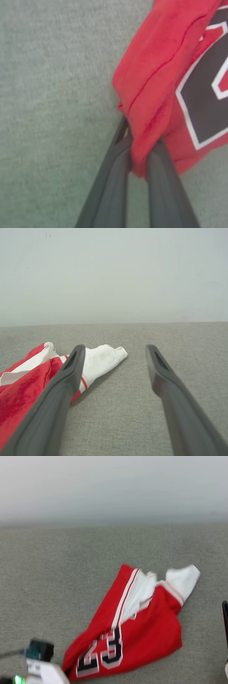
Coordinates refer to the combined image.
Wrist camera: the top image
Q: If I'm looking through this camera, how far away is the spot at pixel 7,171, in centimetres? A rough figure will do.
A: 11 cm
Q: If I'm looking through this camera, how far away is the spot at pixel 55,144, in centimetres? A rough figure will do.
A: 11 cm
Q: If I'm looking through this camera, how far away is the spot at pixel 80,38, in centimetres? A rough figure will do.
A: 12 cm
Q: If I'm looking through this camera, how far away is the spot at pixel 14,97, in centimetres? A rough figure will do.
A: 12 cm
